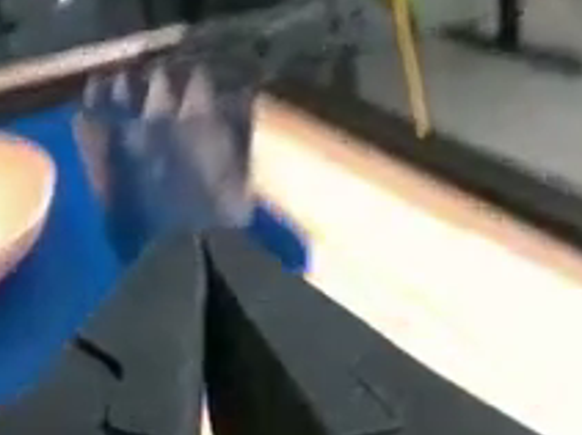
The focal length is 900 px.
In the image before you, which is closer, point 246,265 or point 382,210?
point 246,265

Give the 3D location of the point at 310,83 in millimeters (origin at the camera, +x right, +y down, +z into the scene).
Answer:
(13, -107, 720)

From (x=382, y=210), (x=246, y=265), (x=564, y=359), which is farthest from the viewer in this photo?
(x=382, y=210)

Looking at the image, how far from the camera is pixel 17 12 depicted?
131.47 inches

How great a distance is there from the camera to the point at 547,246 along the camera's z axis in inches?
19.78

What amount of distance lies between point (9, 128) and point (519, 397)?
0.473m

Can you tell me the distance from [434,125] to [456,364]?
2.516 m

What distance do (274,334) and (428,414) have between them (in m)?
0.016

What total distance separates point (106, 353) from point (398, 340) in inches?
14.59

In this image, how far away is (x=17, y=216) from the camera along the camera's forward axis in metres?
0.524

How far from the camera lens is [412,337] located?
1.431 feet

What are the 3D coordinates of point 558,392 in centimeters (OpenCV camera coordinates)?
(10.4, 6.9, 39.8)

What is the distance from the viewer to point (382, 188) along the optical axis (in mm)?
576

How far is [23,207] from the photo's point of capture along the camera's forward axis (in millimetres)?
527

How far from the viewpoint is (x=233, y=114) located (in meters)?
0.408

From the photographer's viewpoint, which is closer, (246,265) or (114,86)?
(246,265)

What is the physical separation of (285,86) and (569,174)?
6.302 ft

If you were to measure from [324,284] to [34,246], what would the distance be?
0.177 meters

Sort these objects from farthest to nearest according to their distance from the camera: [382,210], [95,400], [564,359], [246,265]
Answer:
[382,210], [564,359], [246,265], [95,400]

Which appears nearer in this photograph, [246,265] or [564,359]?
[246,265]

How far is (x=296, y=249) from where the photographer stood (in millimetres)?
470

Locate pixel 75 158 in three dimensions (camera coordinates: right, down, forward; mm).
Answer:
(-158, -43, 643)

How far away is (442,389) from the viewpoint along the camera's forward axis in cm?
7.0
